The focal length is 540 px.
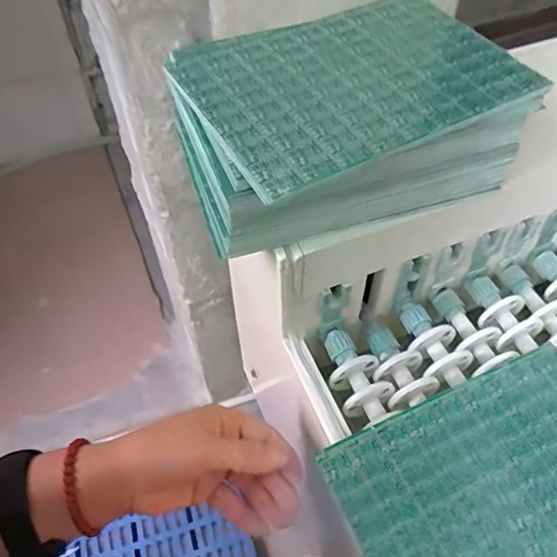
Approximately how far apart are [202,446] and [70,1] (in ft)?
5.86

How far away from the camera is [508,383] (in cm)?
39.1

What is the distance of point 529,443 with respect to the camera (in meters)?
0.37

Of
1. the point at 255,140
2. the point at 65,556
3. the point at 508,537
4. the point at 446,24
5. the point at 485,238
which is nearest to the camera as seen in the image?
the point at 255,140

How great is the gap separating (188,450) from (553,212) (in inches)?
13.42

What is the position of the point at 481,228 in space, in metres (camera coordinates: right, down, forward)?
(0.157, -0.039, 0.416)

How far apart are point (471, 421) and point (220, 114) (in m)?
0.27

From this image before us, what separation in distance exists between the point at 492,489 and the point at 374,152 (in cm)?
22.7

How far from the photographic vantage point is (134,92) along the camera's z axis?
65.2cm

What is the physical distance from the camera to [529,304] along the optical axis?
1.533ft

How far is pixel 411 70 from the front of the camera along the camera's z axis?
337 mm

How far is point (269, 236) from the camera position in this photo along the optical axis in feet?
1.10

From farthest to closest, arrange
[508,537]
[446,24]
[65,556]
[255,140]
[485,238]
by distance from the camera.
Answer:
1. [65,556]
2. [485,238]
3. [446,24]
4. [508,537]
5. [255,140]

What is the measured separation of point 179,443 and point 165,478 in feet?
0.08

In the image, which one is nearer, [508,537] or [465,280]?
[508,537]

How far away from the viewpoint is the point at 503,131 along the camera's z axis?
0.34 metres

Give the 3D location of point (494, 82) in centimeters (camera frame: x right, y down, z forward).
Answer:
(13.3, -12.1, 33.0)

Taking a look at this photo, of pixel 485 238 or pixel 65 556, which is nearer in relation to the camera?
pixel 485 238

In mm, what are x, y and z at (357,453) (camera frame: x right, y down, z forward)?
(53, 116, 361)

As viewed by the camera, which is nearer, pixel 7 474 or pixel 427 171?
pixel 427 171

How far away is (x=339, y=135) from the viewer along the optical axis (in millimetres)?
298

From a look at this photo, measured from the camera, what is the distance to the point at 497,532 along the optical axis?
33.0cm

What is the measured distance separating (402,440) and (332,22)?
29.1 cm
